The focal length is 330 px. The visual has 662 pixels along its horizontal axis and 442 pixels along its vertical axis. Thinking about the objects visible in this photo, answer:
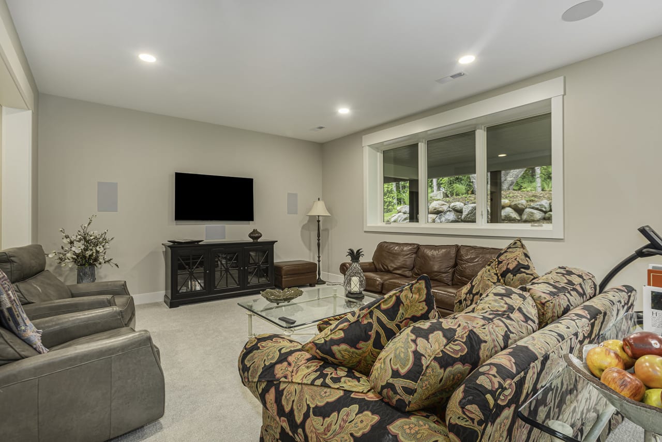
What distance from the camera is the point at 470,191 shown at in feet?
14.4

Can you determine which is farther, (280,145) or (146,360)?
(280,145)

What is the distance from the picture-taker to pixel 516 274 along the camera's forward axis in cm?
206

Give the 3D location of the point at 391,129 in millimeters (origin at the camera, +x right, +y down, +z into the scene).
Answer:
(929, -1408, 5059)

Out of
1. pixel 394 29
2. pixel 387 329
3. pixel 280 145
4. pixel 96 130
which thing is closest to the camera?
pixel 387 329

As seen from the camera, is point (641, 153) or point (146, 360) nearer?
point (146, 360)

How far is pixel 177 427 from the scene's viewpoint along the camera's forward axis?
1853mm

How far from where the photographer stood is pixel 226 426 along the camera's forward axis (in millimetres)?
1875

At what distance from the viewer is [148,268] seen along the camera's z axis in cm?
464

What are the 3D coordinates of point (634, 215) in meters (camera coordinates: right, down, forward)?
(2.68, -0.05, 2.90)

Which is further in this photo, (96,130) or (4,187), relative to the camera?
(96,130)

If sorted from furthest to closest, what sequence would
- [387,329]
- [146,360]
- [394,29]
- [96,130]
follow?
1. [96,130]
2. [394,29]
3. [146,360]
4. [387,329]

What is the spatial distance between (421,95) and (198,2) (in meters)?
2.69

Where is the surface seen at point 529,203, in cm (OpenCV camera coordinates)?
(229, -21, 379)

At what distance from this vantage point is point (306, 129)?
5.49 metres

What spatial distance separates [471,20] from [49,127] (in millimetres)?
4760

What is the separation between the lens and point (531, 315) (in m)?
1.19

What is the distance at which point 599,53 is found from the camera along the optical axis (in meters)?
3.06

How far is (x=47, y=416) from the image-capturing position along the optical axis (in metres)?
1.45

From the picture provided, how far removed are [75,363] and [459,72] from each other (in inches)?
151

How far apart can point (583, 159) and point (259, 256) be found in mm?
4245

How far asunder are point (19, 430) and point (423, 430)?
1693 mm

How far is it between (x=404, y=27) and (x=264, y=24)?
3.62 feet
